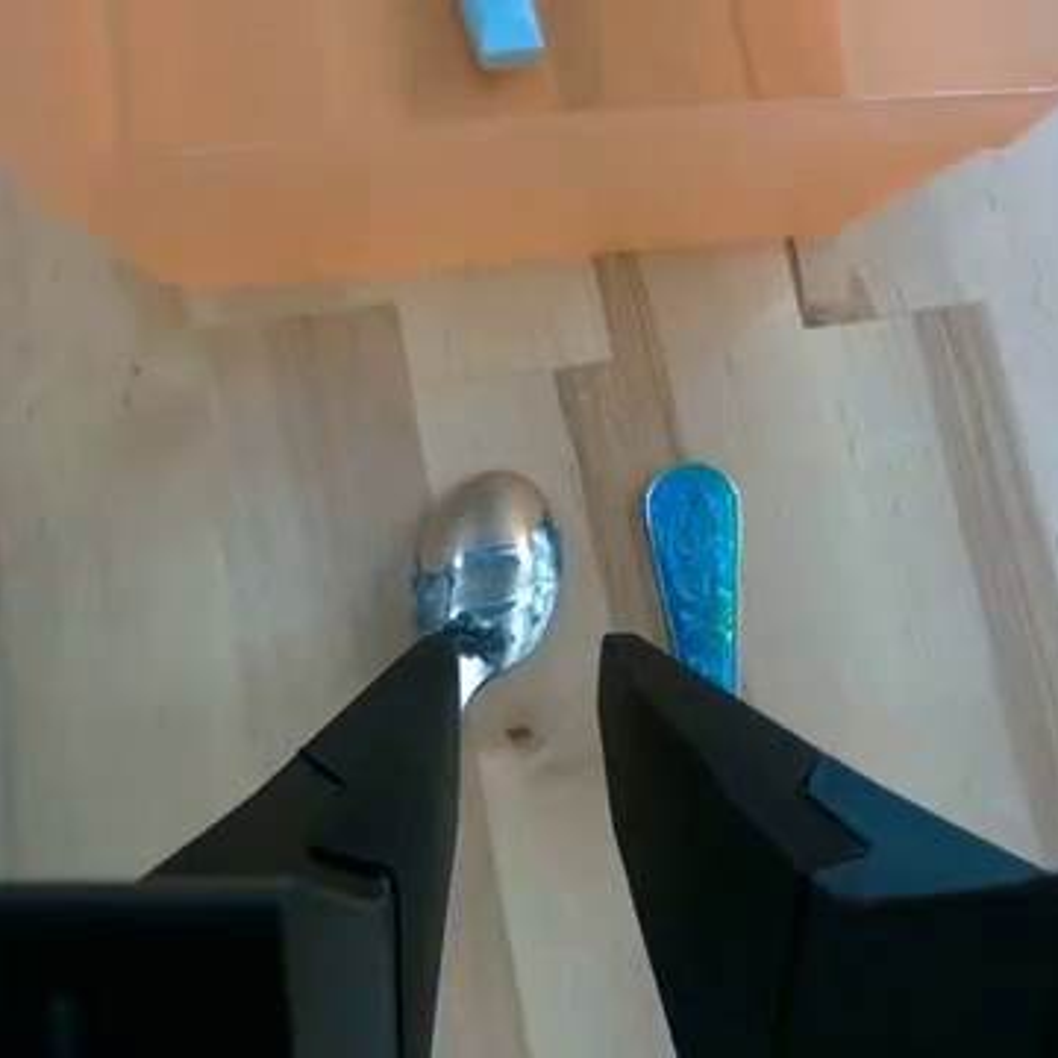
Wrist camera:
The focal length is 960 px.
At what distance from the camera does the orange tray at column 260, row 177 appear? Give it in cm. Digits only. 14.6
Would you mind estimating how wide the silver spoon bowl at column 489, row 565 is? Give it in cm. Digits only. 3.3
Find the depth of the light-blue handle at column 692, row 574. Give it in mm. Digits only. 198
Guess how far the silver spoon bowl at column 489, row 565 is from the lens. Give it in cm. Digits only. 19.4
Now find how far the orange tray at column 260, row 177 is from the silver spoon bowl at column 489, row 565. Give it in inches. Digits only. 3.4
